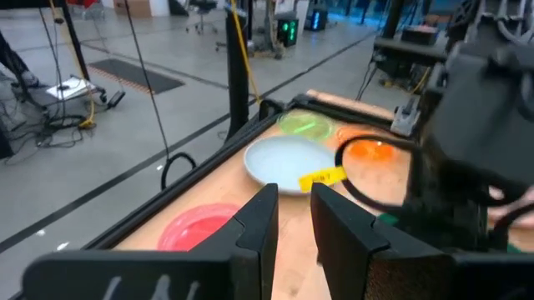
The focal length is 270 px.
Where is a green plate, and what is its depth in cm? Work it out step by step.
Location: (310, 125)
Edge pixels: (279, 119), (332, 131)
Apparent size = √((332 - 279)² + (131 - 119)²) = 54 px
True size ≈ 14.7 cm
Depth = focal length × true size / apparent size = 270 × 14.7 / 54 = 73.5 cm
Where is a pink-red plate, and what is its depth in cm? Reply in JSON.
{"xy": [201, 221], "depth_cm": 43.4}
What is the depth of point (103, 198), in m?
1.599
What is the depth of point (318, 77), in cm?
375.5
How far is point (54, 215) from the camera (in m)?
1.480
